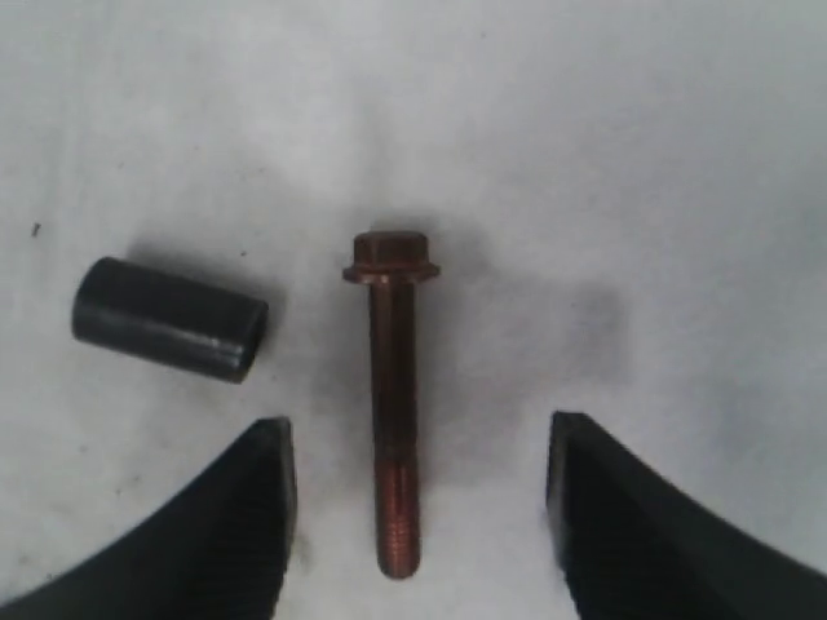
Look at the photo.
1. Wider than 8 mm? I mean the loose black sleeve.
yes
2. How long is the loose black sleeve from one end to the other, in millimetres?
36
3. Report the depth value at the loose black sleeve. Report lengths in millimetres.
126
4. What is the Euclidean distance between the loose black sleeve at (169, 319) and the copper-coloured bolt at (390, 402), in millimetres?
47
